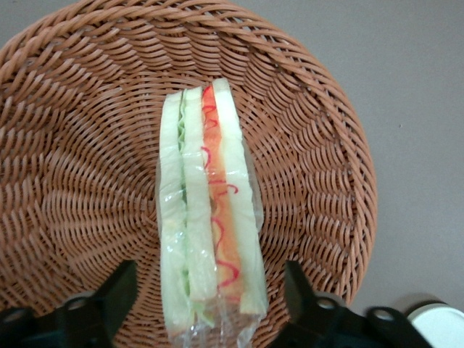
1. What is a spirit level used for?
A spirit level is used to check whether a surface is perfectly horizontal or vertical.
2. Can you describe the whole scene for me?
A round, reddish-brown wicker basket sits on a plain grey surface, with a wrapped sandwich lying inside it. Two black gripper fingers reach in from the bottom of the view, and part of a round white object shows at the lower right.
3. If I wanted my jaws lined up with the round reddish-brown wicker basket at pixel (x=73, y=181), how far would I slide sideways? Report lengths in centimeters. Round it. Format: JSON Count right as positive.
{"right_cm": -12}
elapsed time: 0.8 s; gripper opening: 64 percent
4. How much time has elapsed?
0.8 s
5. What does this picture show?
It shows a plastic-wrapped sandwich in a woven basket, seen from above with a black gripper at the bottom edge.
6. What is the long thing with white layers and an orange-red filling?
It is a sandwich wrapped in clear plastic.
